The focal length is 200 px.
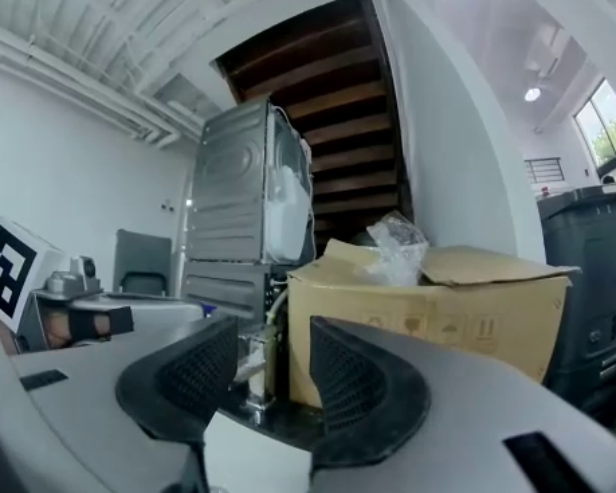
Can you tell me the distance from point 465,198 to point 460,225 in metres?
0.141

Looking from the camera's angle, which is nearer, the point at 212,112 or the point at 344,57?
the point at 344,57

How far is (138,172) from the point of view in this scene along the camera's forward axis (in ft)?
5.494

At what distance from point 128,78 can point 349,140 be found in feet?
7.492

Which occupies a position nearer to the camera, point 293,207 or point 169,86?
point 293,207

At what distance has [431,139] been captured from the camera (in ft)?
3.382

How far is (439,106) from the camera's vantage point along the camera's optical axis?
757 mm

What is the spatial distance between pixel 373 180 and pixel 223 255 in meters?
1.624

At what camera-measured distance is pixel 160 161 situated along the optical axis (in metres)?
1.911

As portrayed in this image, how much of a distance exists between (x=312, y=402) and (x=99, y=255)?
2.160m

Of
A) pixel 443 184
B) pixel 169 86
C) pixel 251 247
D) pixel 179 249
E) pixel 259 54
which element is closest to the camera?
pixel 251 247

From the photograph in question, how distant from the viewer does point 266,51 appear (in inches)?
42.66

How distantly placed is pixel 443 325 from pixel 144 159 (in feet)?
8.952

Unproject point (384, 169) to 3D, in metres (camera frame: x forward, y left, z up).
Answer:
(1.848, -0.761, 0.722)

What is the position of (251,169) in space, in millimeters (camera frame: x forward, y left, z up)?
(802, 239, 326)

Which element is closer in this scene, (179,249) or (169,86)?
(169,86)

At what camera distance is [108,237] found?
141.6 cm

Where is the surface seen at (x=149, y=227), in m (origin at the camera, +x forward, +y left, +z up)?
(1.842, 1.741, 0.158)

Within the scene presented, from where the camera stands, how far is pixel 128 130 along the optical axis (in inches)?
56.88

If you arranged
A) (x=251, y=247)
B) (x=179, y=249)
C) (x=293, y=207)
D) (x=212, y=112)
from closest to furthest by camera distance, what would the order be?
1. (x=251, y=247)
2. (x=293, y=207)
3. (x=212, y=112)
4. (x=179, y=249)

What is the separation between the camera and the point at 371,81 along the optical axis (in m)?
1.263

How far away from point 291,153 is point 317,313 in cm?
87.9

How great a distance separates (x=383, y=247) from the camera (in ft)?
1.557
